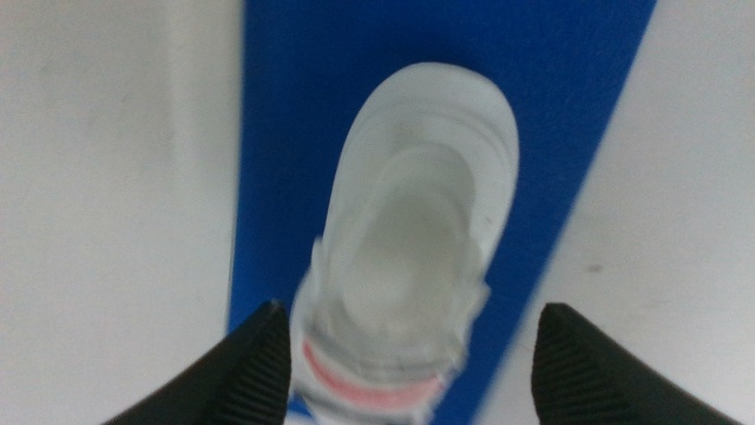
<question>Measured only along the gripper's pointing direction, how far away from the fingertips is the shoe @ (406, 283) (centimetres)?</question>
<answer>5.0 centimetres ahead.</answer>
